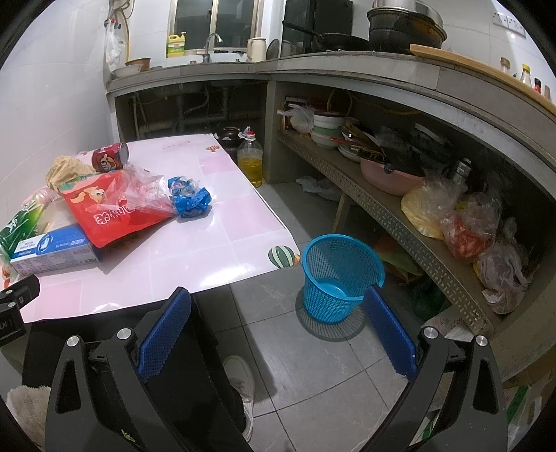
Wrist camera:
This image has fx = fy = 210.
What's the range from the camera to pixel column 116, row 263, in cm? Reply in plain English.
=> From the lens, pixel column 116, row 263 is about 20.0 cm away.
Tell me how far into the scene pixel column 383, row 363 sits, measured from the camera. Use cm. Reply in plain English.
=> From where the picture was taken, pixel column 383, row 363 is about 52.5 cm away.
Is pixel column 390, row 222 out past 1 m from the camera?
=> no
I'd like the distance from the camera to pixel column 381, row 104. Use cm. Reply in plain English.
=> From where the picture was taken, pixel column 381, row 104 is about 86.5 cm away.
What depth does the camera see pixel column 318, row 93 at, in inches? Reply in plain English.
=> The distance between the lens and pixel column 318, row 93 is 41.4 in.
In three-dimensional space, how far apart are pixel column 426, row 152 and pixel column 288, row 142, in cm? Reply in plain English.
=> The Euclidean distance from pixel column 426, row 152 to pixel column 288, row 142 measures 68.2 cm.
